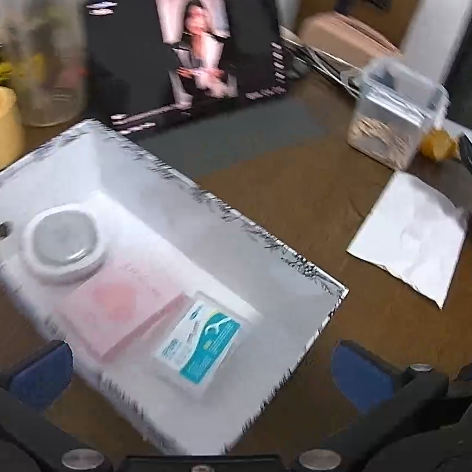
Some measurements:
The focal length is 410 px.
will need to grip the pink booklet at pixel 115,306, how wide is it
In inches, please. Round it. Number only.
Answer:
4
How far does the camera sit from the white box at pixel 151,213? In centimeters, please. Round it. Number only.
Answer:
39
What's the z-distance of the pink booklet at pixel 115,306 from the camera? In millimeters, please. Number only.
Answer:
348
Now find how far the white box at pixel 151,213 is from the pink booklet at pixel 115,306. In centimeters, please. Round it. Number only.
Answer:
10
